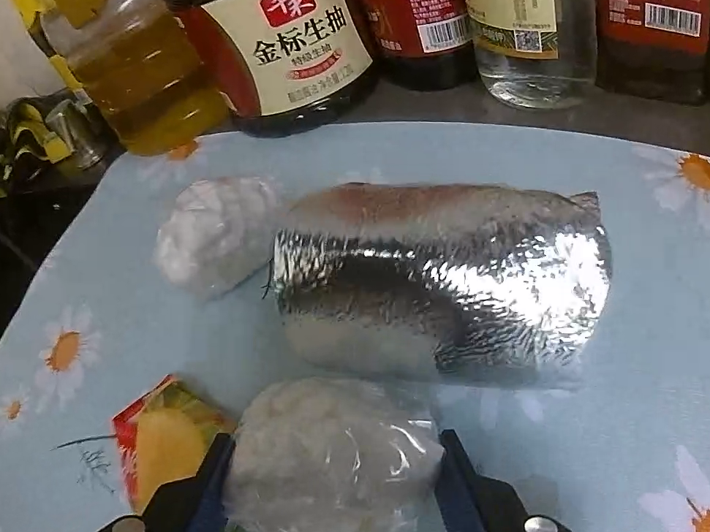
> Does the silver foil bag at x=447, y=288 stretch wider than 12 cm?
no
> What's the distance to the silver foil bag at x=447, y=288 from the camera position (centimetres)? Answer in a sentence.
The silver foil bag at x=447, y=288 appears at a camera distance of 9.6 cm.
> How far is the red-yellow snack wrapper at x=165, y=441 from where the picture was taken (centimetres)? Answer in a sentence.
Looking through the camera, the red-yellow snack wrapper at x=165, y=441 is about 14.2 cm away.
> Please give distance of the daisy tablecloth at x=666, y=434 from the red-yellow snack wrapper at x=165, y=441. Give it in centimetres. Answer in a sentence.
The distance of the daisy tablecloth at x=666, y=434 from the red-yellow snack wrapper at x=165, y=441 is about 16.2 cm.
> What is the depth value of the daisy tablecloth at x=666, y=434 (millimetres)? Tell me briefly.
The daisy tablecloth at x=666, y=434 sits 107 mm from the camera.
